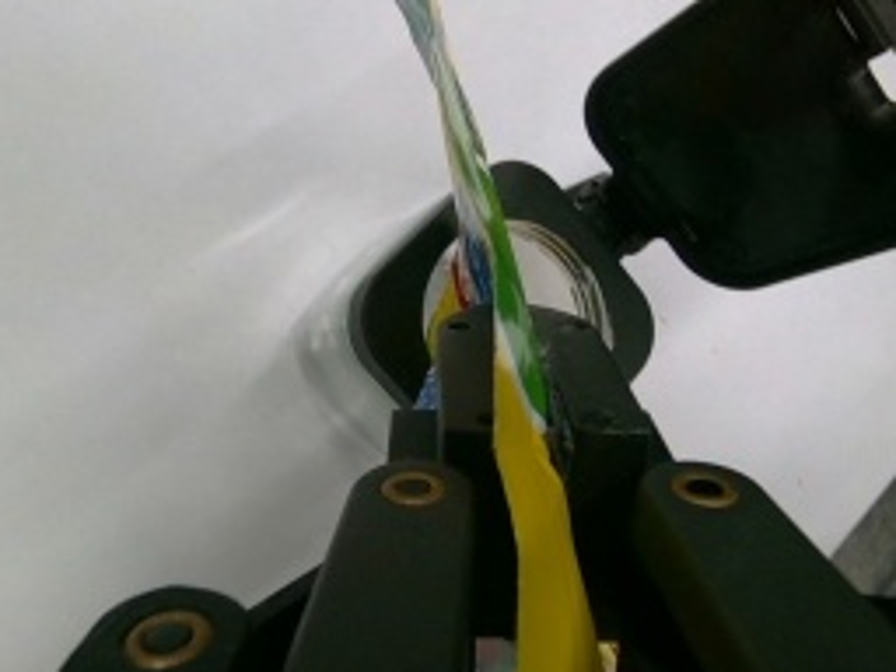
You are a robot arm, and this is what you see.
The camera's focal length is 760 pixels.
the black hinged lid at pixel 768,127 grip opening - 0.080 meters
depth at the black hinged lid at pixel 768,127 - 0.175 meters
